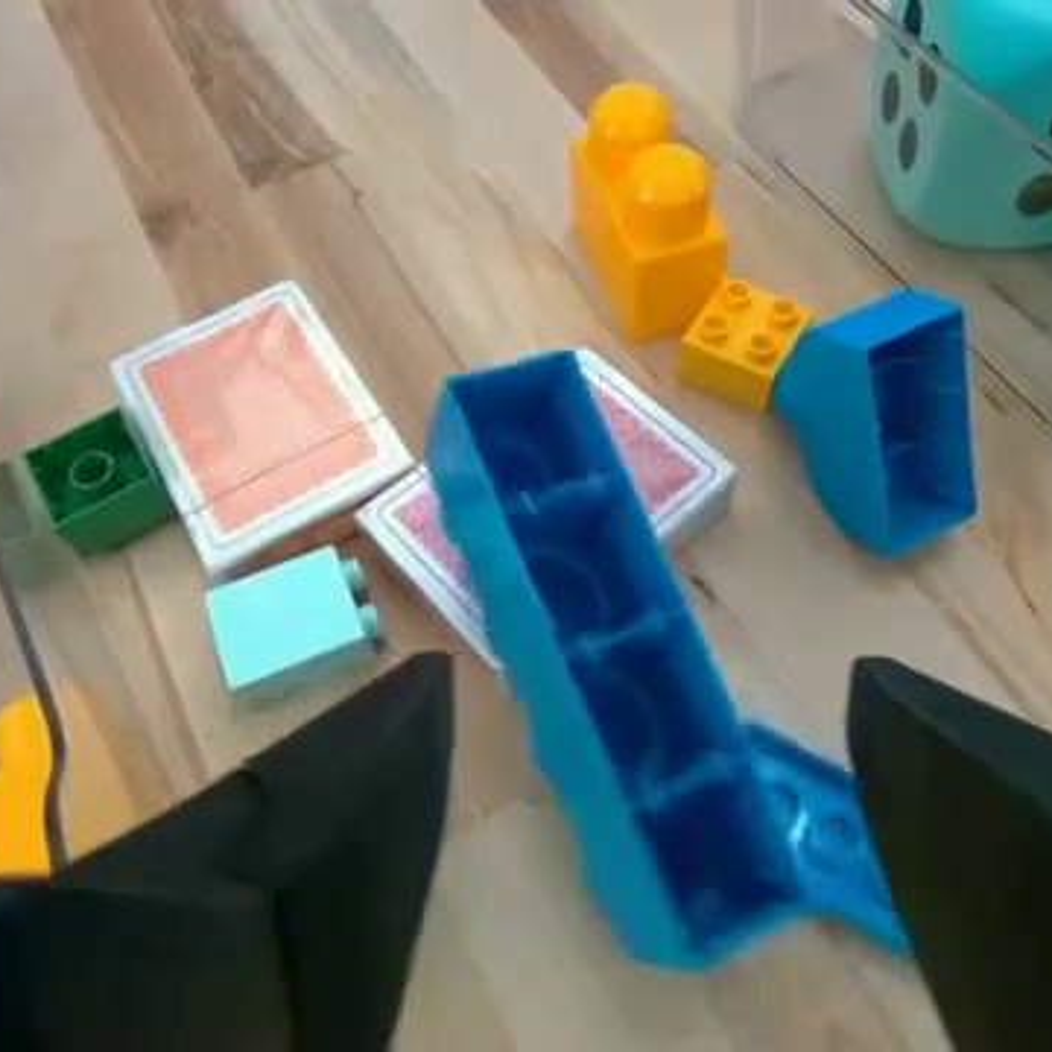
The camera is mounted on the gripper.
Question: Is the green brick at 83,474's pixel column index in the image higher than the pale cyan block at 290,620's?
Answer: no

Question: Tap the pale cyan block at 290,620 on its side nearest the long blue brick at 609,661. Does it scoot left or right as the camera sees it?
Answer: left

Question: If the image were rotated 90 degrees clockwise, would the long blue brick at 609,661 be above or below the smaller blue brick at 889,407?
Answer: above

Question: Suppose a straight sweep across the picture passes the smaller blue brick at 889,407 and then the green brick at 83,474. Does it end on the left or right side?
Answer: left

